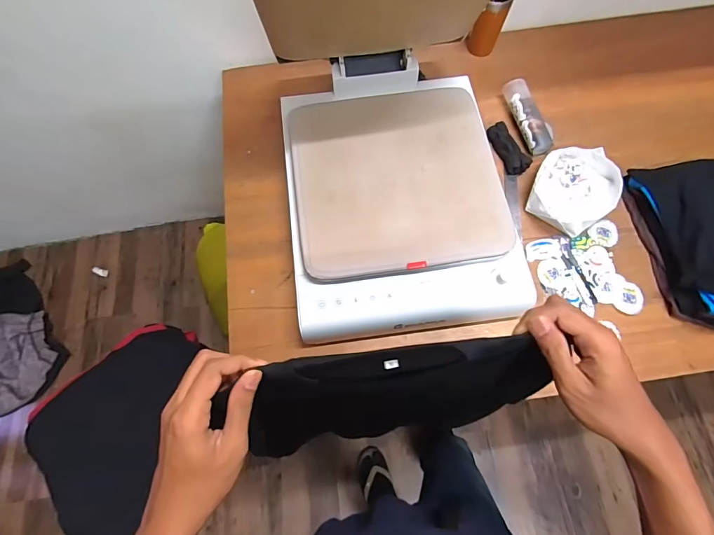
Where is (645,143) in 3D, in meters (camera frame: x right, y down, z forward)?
(0.673, -0.290, 0.915)

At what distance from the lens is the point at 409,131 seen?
0.794 m

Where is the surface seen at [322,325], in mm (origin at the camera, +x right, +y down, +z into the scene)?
(-60, 102, 693)

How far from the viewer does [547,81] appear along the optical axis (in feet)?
3.134

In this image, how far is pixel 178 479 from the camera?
303mm

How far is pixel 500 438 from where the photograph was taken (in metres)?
1.385

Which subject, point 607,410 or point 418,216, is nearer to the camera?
point 607,410

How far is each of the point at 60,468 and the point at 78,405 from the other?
0.149 metres

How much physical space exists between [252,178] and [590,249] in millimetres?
727

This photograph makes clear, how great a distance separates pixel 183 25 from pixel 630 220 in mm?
1905

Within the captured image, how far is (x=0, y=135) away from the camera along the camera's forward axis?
1.512 meters

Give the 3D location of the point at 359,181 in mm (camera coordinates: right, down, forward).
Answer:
(5, -168, 766)

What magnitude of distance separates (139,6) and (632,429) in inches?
83.42

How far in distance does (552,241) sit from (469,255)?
0.210 meters

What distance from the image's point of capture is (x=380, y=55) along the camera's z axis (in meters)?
0.850

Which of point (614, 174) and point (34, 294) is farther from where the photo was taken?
point (34, 294)

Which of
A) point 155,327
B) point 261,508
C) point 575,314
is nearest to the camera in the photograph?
point 575,314

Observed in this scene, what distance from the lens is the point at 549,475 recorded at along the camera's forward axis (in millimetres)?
1348

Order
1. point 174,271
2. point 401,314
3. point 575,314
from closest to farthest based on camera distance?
point 575,314 < point 401,314 < point 174,271

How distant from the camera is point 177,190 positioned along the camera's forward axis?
195.9cm

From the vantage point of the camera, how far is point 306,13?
0.740 metres

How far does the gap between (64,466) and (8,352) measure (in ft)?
3.034

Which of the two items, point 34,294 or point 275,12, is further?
point 34,294
